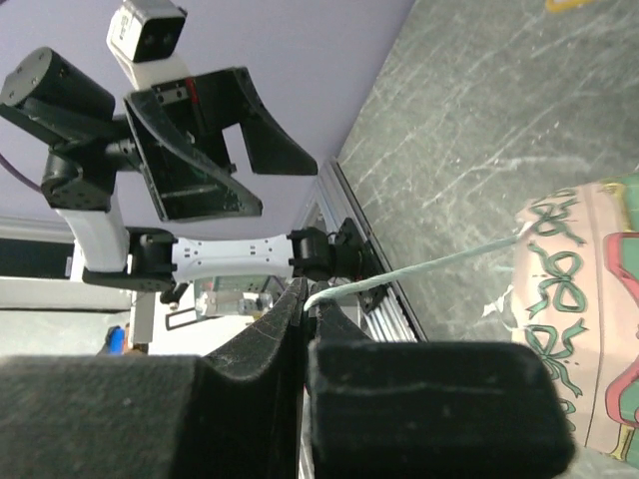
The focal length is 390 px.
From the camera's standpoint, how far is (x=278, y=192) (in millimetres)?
958

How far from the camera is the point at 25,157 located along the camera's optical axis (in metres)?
0.72

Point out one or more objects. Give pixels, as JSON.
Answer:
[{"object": "bag", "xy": [584, 299]}]

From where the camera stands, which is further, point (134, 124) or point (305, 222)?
point (305, 222)

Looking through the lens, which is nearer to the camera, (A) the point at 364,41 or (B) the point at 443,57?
(B) the point at 443,57

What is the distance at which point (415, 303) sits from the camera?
0.61 meters

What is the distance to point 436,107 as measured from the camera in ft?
2.02

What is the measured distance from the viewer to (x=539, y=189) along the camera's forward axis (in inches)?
17.58

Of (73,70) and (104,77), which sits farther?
(104,77)

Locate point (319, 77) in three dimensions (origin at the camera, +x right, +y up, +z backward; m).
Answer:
(-0.014, 0.317, -0.778)

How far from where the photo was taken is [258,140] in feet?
1.23

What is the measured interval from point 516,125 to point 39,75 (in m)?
0.49

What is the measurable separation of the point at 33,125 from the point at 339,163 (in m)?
0.62

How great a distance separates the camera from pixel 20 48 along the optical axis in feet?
1.98

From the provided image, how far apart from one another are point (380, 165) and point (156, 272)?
16.95 inches

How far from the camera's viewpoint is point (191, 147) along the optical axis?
0.29 metres

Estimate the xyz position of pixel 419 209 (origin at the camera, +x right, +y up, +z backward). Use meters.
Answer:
(0.148, 0.044, -0.625)

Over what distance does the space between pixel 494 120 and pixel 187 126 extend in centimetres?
38.6
